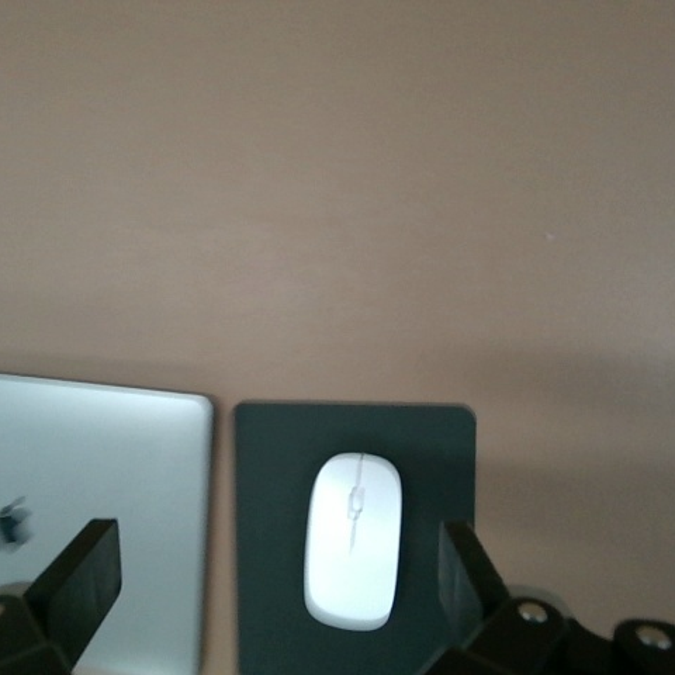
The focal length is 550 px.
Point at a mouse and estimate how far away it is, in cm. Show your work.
Location: (352, 558)
Edge pixels: (346, 628), (358, 453)
Span in pixels = √((358 - 346)² + (628 - 453)²) = 175 px
Actual span ≈ 11.5 cm
Distance from the camera = focal length · actual span / span in pixels = 550 · 11.5 / 175 = 36.1 cm
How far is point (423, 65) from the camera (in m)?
0.347
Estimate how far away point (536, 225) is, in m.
0.340
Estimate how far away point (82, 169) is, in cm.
38.8
